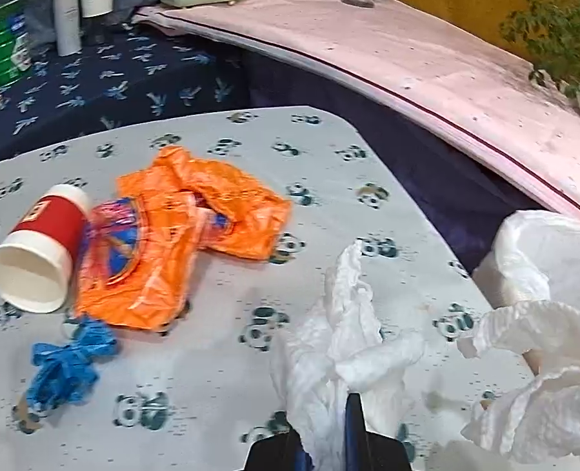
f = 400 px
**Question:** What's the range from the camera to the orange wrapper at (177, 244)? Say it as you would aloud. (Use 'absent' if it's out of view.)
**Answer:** Twenty-four centimetres

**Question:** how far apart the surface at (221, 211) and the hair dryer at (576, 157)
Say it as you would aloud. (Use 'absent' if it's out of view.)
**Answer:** absent

